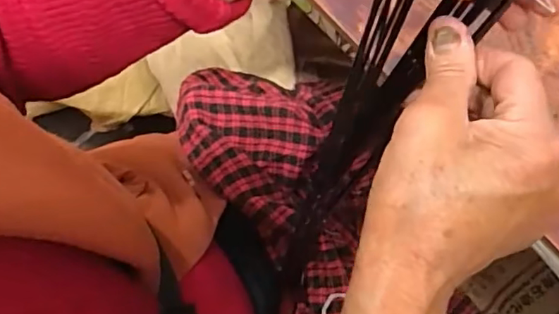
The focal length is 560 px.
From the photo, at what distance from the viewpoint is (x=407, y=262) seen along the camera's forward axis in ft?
0.73

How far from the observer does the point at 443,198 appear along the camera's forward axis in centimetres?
21.8

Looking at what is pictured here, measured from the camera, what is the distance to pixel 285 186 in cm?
54.2

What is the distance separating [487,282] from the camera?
1.02 metres

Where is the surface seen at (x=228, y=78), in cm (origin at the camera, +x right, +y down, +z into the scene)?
(-5.6, -8.9, 63.1)

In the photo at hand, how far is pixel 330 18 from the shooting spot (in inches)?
16.97

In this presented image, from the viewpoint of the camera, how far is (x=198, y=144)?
54.8 centimetres

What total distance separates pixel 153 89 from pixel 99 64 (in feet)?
2.66

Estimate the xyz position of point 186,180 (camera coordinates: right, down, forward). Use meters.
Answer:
(-0.077, 0.019, 0.485)

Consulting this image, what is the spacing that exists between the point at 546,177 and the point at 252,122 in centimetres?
36.3

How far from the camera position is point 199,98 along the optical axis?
560 millimetres

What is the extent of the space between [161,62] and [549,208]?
3.107 ft

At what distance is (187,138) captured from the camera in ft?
1.84

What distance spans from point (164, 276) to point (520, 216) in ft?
0.80

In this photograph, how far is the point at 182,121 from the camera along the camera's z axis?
0.57 metres

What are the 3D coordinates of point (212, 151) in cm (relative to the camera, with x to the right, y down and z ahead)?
(-6.1, -0.6, 53.6)

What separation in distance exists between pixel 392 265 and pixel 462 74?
92 mm
